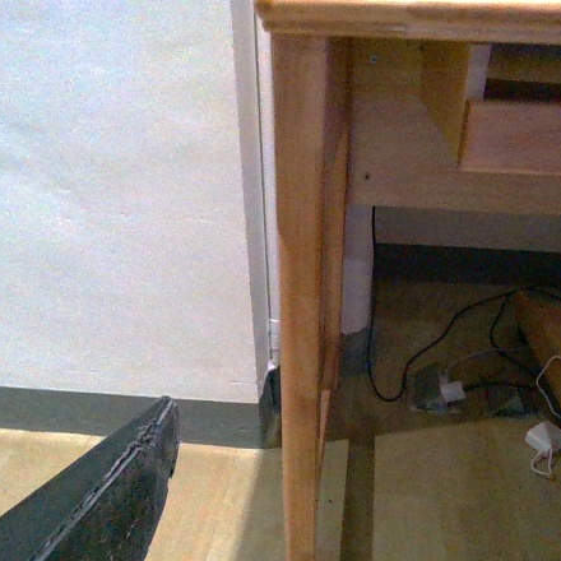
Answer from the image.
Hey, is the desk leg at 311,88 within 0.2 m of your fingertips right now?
no
